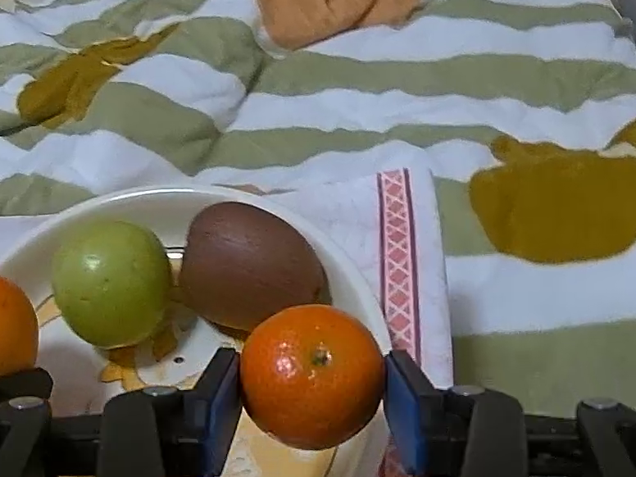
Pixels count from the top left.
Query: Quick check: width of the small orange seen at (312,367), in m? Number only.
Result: 0.031
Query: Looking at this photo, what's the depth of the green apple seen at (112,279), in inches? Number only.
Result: 9.5
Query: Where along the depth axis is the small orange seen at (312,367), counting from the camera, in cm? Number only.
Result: 12.5
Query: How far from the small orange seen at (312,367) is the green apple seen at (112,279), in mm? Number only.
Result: 140
